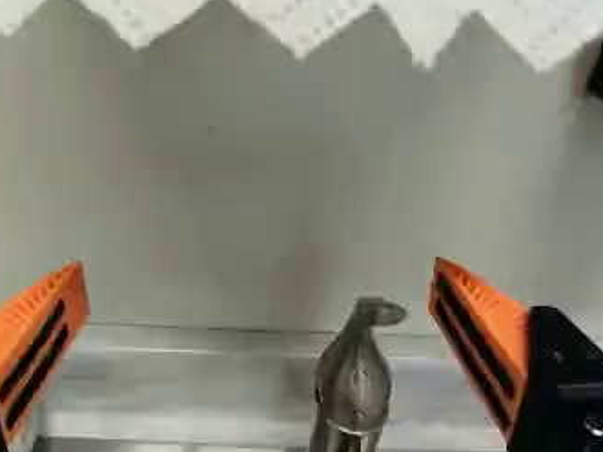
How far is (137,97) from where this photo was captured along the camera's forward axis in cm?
27.6

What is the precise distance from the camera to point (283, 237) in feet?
1.177

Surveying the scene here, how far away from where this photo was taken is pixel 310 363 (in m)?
0.416

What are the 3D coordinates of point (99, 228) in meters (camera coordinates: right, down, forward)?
(-0.163, 0.003, 0.338)

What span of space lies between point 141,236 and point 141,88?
0.126m

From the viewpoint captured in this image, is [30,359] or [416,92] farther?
[416,92]

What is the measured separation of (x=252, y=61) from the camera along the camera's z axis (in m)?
0.268

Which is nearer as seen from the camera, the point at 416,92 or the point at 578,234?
the point at 416,92

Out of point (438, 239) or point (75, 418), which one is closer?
point (438, 239)

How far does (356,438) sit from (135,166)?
0.765 feet

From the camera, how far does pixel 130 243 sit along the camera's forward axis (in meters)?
0.350

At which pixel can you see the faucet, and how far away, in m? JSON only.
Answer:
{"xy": [350, 401], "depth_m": 0.286}

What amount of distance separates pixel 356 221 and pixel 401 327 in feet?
0.431

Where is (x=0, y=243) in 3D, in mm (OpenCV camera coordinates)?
(-249, 16, 339)

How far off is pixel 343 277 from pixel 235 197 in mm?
122

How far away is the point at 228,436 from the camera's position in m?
0.439

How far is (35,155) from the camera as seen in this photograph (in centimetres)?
29.5

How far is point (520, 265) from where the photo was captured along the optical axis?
399 mm
